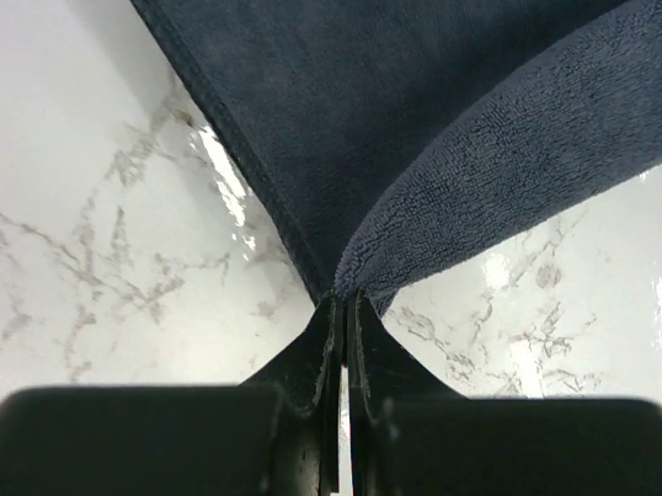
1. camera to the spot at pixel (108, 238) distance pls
20.4 cm
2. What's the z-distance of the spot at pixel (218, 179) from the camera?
19.9 cm
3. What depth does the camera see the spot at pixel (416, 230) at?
15.0 cm
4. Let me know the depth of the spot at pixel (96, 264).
20.8 cm
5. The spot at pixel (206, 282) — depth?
21.4 cm
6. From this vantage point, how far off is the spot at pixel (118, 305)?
21.5 cm
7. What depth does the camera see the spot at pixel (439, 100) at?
18.7 cm
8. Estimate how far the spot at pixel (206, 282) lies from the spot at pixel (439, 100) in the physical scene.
12.5 cm
